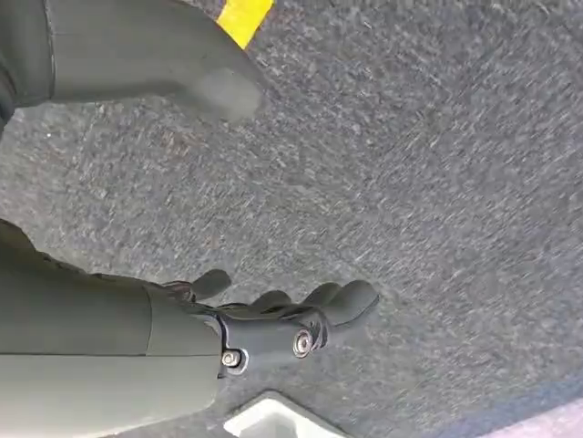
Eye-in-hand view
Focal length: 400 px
distance camera to point (153,201): 0.796 m
camera-to-point (159,206) distance: 0.801 m
distant one of point (275,243), point (566,415): Point (566,415)
